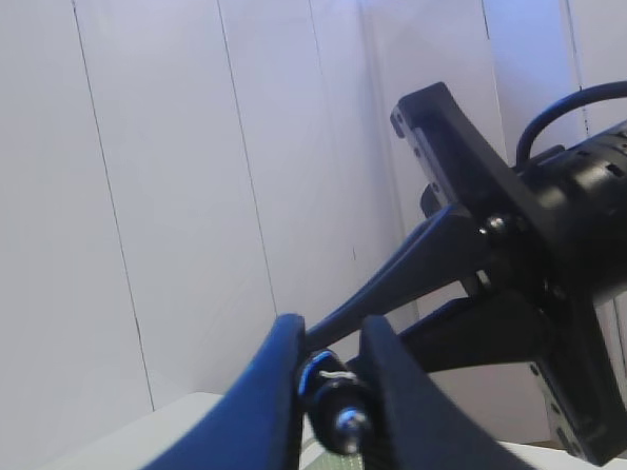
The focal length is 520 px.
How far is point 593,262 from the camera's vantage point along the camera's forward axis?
0.196 meters

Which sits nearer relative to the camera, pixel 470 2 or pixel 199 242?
pixel 199 242

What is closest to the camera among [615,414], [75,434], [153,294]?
[615,414]

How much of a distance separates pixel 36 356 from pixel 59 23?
2.132 feet

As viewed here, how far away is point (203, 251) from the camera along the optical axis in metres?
1.248

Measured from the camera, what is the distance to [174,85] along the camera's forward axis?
1.228 m

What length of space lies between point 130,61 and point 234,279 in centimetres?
56.0

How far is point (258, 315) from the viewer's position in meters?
1.357

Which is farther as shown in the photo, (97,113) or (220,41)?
(220,41)

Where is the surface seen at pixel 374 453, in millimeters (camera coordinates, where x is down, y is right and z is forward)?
(39, 11, 94)

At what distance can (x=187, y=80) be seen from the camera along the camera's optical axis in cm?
125.6

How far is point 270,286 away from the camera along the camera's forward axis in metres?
1.393

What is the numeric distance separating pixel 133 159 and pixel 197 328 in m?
0.408

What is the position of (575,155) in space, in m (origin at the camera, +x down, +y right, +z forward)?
(-0.033, 0.109, 0.215)

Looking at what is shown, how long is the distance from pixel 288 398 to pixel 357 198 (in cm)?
164.9

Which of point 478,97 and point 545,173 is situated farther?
point 478,97

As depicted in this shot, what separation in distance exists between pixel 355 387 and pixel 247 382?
0.063 ft

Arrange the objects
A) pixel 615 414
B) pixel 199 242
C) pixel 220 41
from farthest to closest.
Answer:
pixel 220 41, pixel 199 242, pixel 615 414

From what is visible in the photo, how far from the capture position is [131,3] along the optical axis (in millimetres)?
1166

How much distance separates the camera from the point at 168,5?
1238mm

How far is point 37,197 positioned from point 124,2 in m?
0.487

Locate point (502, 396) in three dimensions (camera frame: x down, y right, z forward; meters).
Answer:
(0.560, 0.654, 1.819)

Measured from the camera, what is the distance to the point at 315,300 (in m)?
1.521
